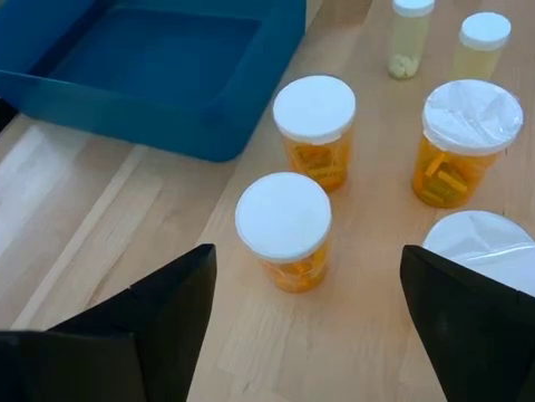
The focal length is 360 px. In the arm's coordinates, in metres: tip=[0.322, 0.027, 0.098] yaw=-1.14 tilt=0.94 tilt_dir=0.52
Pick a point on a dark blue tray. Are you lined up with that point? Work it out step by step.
Dark blue tray: at (153, 73)
Spot straight below the gripper: (317, 347)
Error right in the picture ≈ -0.139 m
Error up in the picture ≈ 0.250 m
Picture right, in the arm's axes = (cos(yaw), sin(yaw)) = (cos(-1.14), sin(-1.14)) = (0.418, -0.909)
Picture up, in the arm's axes = (-sin(yaw), cos(yaw)) = (0.909, 0.418)
Move = error right · picture right + error up · picture up = -0.139 · (0.418, -0.909) + 0.250 · (0.909, 0.418) = (0.169, 0.231) m
Goal = tip + move = (0.322, 0.027) + (0.169, 0.231) = (0.491, 0.258) m
Distance to move = √(0.169² + 0.231²) = 0.286 m
Lined up (within 0.02 m)? 0.286 ≥ 0.02, so no
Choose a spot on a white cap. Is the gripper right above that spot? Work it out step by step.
White cap: at (313, 104)
Spot straight below the gripper: (317, 347)
Error right in the picture ≈ 0.007 m
Error up in the picture ≈ 0.113 m
Picture right, in the arm's axes = (cos(yaw), sin(yaw)) = (cos(-1.14), sin(-1.14)) = (0.418, -0.909)
Picture up, in the arm's axes = (-sin(yaw), cos(yaw)) = (0.909, 0.418)
Move = error right · picture right + error up · picture up = 0.007 · (0.418, -0.909) + 0.113 · (0.909, 0.418) = (0.106, 0.041) m
Goal = tip + move = (0.322, 0.027) + (0.106, 0.041) = (0.428, 0.068) m
Distance to move = √(0.106² + 0.041²) = 0.114 m
Lined up (within 0.02 m)? 0.114 ≥ 0.02, so no
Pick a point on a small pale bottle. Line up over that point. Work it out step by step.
Small pale bottle: at (406, 70)
Spot straight below the gripper: (317, 347)
Error right in the picture ≈ 0.084 m
Error up in the picture ≈ 0.205 m
Picture right, in the arm's axes = (cos(yaw), sin(yaw)) = (cos(-1.14), sin(-1.14)) = (0.418, -0.909)
Picture up, in the arm's axes = (-sin(yaw), cos(yaw)) = (0.909, 0.418)
Move = error right · picture right + error up · picture up = 0.084 · (0.418, -0.909) + 0.205 · (0.909, 0.418) = (0.221, 0.009) m
Goal = tip + move = (0.322, 0.027) + (0.221, 0.009) = (0.543, 0.036) m
Distance to move = √(0.221² + 0.009²) = 0.221 m
Lined up before the move (within 0.02 m)? 0.221 ≥ 0.02, so no
